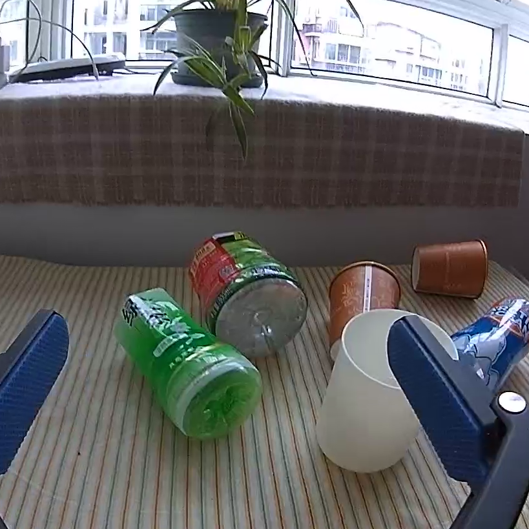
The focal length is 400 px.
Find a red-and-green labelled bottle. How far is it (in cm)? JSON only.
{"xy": [248, 291], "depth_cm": 29.5}
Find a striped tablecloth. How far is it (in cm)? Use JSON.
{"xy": [157, 508], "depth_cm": 18.6}
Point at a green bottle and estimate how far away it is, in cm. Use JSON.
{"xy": [186, 372], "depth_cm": 22.7}
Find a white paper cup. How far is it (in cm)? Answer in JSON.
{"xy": [362, 407], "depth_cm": 18.9}
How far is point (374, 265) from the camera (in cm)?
34.3
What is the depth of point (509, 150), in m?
0.495
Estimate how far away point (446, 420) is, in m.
0.068
